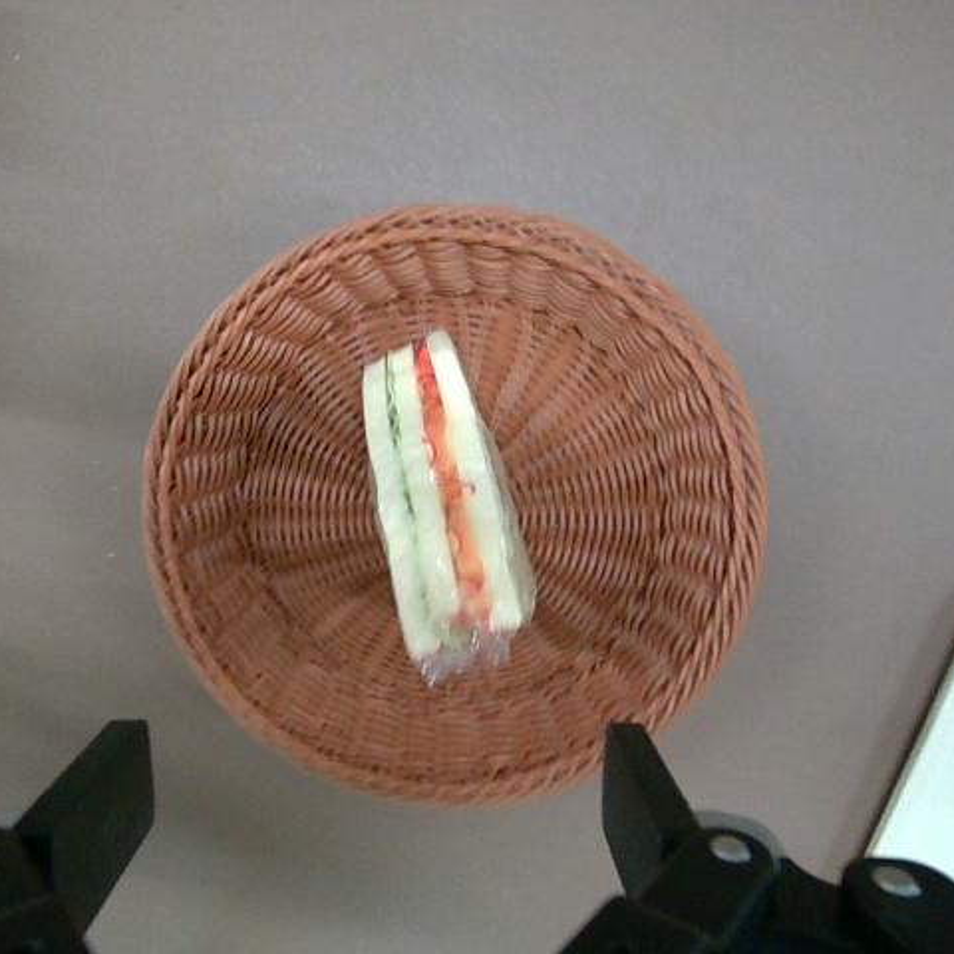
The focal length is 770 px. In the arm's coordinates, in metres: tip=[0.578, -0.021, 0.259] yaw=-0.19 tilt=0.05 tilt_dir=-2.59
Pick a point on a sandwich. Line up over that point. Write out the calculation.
Sandwich: at (446, 507)
Spot straight below the gripper: (421, 549)
Offset right in the image ~ 0.010 m
Offset up in the image ~ 0.013 m
Image right, in the arm's axes = (cos(yaw), sin(yaw)) = (cos(-0.19), sin(-0.19)) = (0.982, -0.189)
Image up, in the arm's axes = (-sin(yaw), cos(yaw)) = (0.189, 0.982)
Move = offset right * image right + offset up * image up = 0.010 * (0.982, -0.189) + 0.013 * (0.189, 0.982) = (0.012, 0.011) m
Target = tip + move = (0.578, -0.021) + (0.012, 0.011) = (0.590, -0.010) m
Distance to move = sqrt(0.012**2 + 0.011**2) = 0.016 m
Lined up before moving (within 0.02 m)? 0.016 < 0.02, so yes
